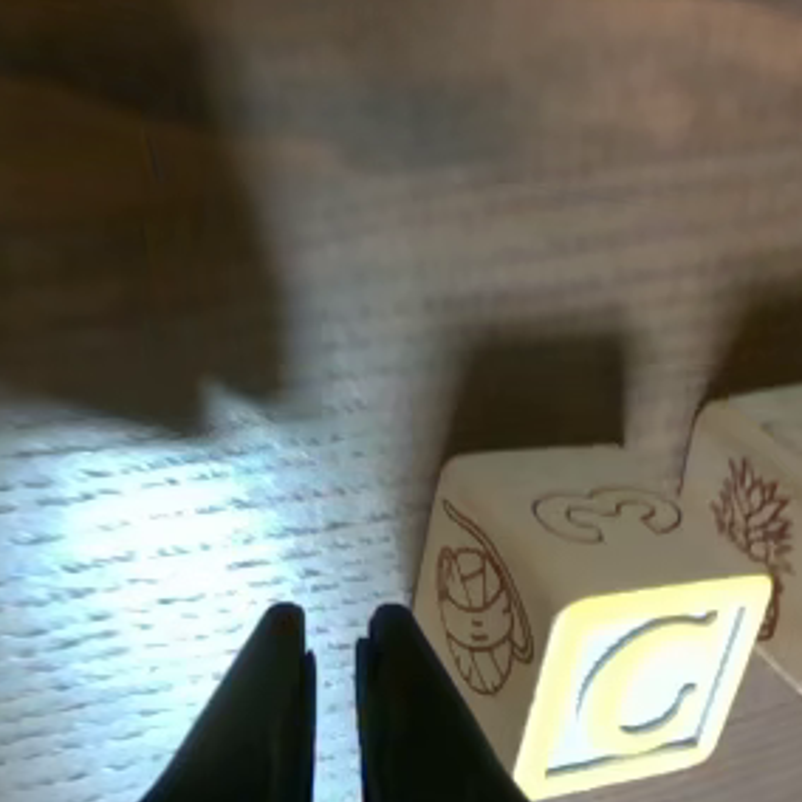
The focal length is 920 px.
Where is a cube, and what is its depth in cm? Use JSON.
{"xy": [588, 602], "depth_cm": 9.7}
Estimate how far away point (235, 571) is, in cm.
11.9
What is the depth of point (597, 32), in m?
0.10
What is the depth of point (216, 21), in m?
0.09
